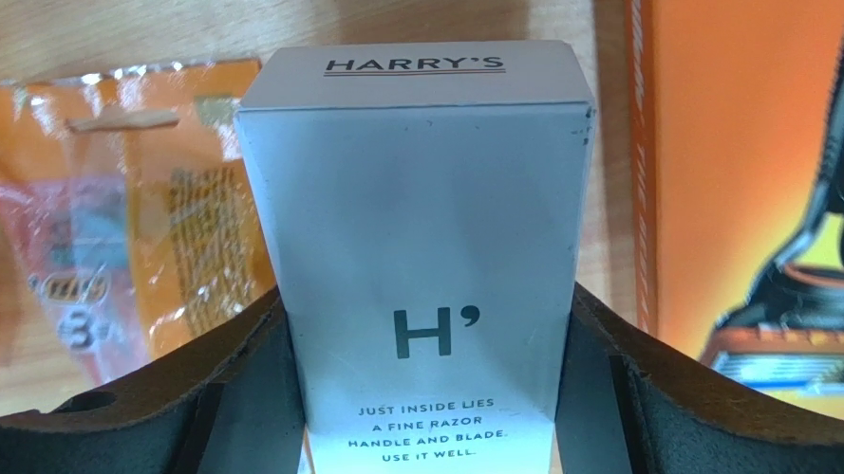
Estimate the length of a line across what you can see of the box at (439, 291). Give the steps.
Physical size ≈ 5.4 cm
Edge pixels: (281, 293), (572, 290)
Apparent size = √((572 - 281)² + (293 - 290)²) = 291 px
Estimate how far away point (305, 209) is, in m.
0.10
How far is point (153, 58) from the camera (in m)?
0.14
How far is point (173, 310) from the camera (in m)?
0.15
